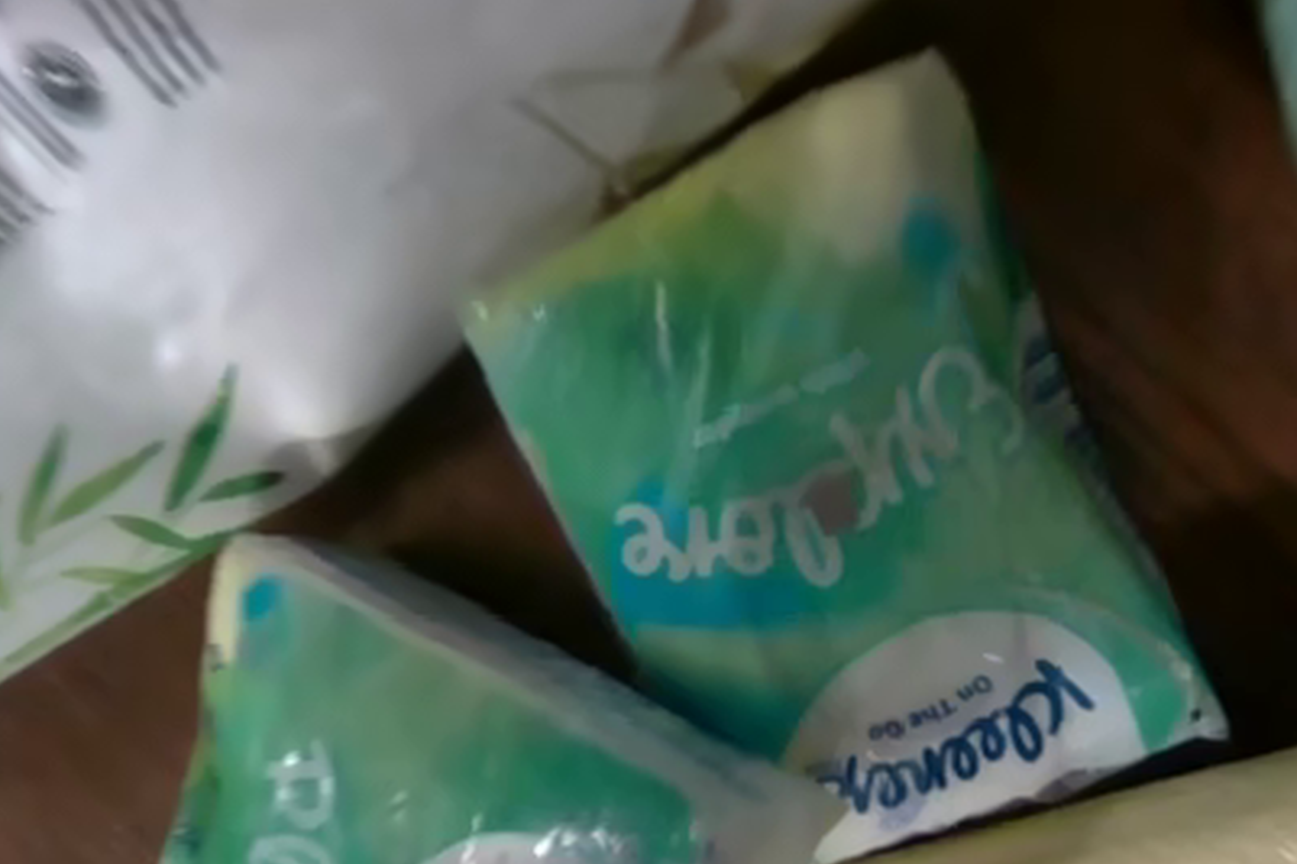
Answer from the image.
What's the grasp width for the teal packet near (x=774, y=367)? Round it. Approx. 0.05 m.
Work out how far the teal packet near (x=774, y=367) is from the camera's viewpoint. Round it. Approx. 0.10 m.
